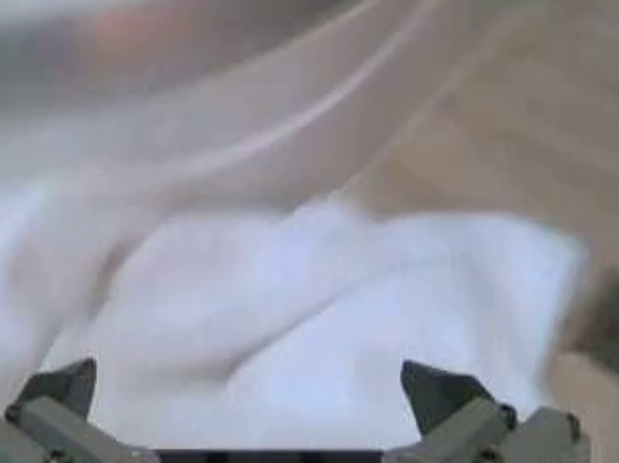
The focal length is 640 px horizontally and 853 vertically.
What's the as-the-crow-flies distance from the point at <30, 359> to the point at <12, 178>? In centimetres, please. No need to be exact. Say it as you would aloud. Nine centimetres.
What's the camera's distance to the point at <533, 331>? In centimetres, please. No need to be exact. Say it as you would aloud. Fifty-two centimetres.
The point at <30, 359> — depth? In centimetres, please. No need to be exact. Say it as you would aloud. Forty-one centimetres.
